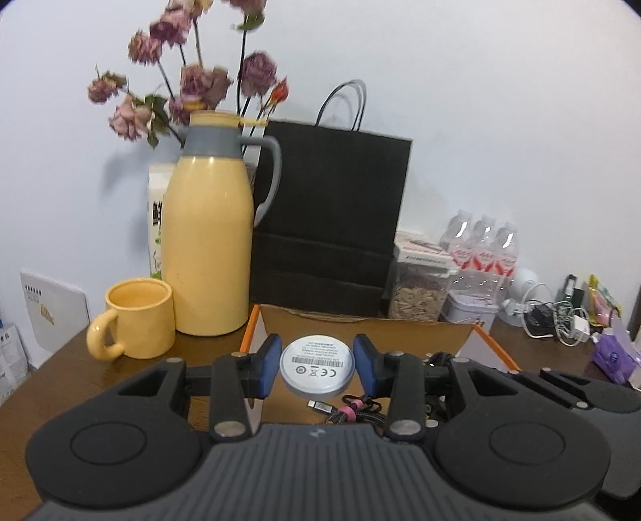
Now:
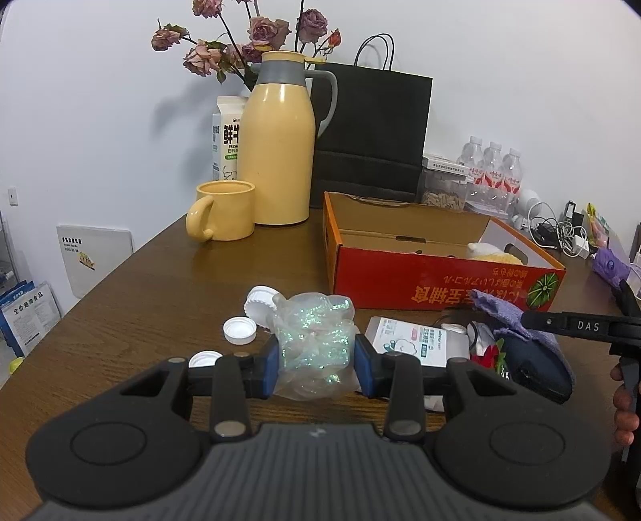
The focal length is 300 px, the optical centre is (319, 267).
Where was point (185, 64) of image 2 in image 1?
[111, 126]
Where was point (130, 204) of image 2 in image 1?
[83, 266]
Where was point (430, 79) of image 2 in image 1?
[408, 142]
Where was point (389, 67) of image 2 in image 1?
[358, 126]
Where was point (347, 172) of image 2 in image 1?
[299, 261]
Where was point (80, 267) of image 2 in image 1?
[41, 319]
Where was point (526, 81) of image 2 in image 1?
[528, 137]
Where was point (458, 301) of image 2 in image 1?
hidden
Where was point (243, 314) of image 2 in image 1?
hidden
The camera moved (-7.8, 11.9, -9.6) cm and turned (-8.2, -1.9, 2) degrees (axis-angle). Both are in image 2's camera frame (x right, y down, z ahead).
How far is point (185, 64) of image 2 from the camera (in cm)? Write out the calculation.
Same point in image 1: (111, 126)
Lens distortion: too large to triangulate
Depth by eye ≈ 42.4 cm
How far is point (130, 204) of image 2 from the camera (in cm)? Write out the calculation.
Same point in image 1: (83, 266)
Lens distortion: too large to triangulate
Depth by eye ≈ 79.3 cm
